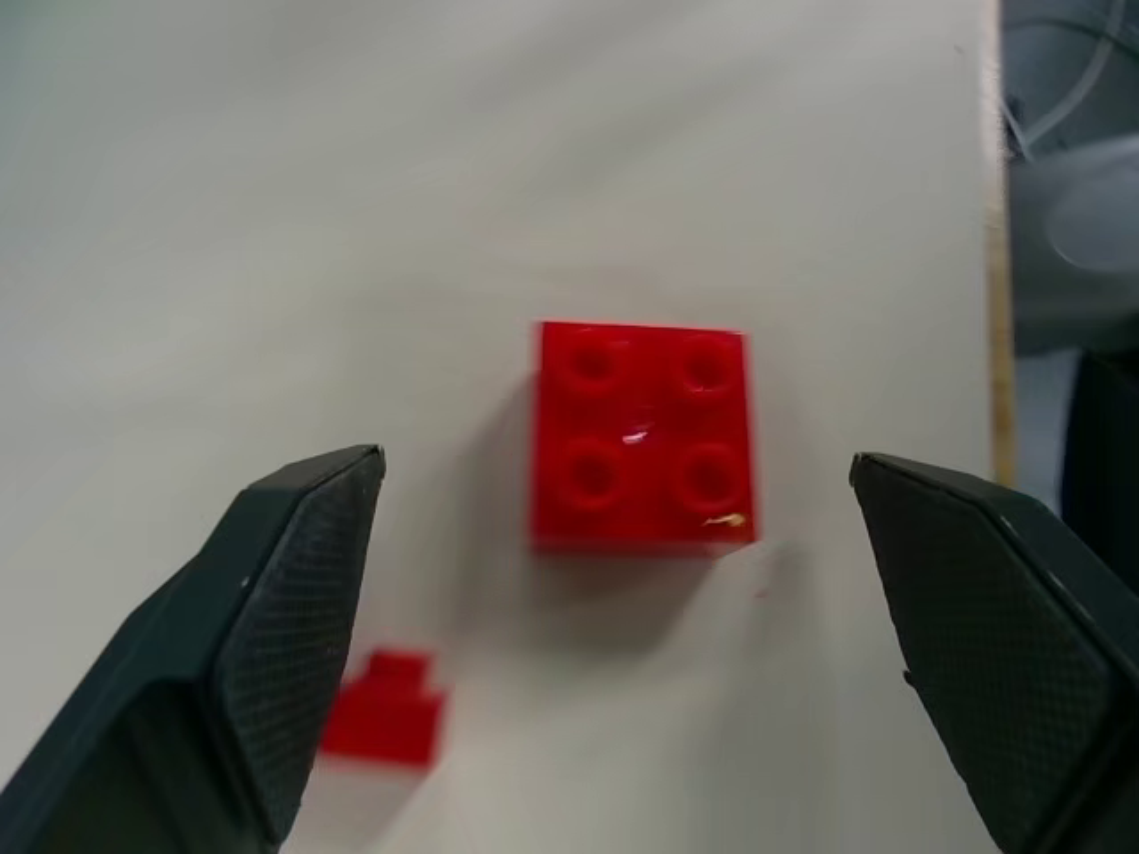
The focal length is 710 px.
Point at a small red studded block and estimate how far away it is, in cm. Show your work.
Location: (643, 431)
Opposite edges: (534, 436), (749, 442)
Apparent span = sqrt((749 - 534)^2 + (442 - 436)^2) = 215 px
Actual span: about 3.2 cm
Depth = focal length * actual span / apparent span = 710 * 3.2 / 215 = 10.6 cm
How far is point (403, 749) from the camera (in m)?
0.10
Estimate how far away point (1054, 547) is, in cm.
6.7
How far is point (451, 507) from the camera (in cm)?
11.4
